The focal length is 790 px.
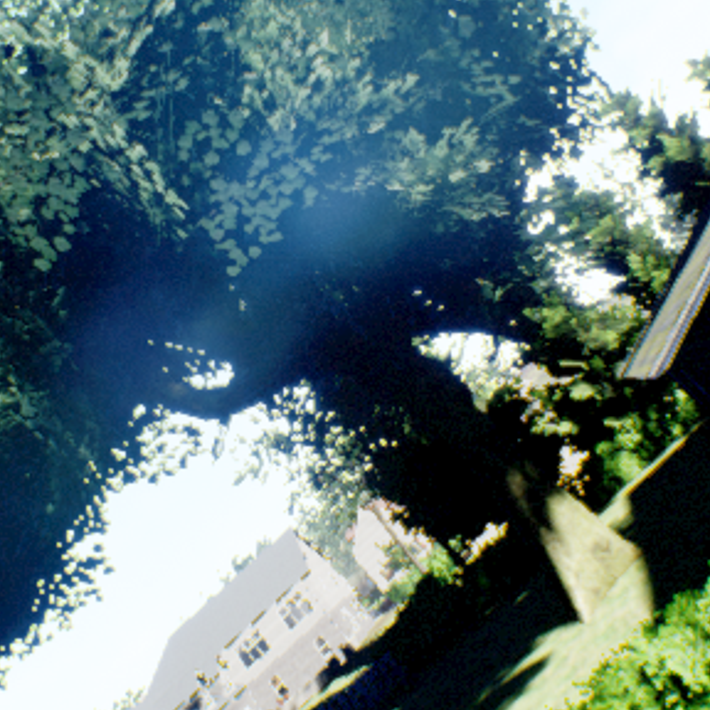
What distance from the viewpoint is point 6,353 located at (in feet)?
58.3

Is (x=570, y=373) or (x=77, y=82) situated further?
(x=570, y=373)

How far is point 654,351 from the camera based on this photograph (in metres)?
13.4

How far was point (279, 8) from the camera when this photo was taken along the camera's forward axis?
1568cm

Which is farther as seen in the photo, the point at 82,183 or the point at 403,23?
the point at 403,23

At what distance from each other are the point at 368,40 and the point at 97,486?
11595mm

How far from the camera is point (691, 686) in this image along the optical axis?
8374mm

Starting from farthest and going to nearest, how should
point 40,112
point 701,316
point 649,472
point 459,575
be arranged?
point 459,575, point 649,472, point 701,316, point 40,112

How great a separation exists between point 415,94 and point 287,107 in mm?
5388

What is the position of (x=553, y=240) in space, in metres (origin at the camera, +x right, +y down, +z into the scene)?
(6.66, -4.14, 27.89)

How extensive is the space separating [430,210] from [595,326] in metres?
23.6

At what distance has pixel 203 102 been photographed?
15235 millimetres

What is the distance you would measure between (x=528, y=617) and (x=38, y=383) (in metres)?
17.7

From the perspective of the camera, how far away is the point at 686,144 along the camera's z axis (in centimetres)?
3958

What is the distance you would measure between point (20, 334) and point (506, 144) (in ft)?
53.8

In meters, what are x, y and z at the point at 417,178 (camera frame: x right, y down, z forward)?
(1.31, -4.01, 17.47)

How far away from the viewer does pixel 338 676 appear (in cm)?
5631

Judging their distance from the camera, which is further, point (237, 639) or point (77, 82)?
point (237, 639)

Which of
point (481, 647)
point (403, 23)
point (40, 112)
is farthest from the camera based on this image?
point (481, 647)

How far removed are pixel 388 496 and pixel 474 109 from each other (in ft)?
102

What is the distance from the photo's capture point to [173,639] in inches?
2965

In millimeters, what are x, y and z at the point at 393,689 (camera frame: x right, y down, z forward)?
(1422, 14781, 37861)

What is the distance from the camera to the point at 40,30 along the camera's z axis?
43.0 ft
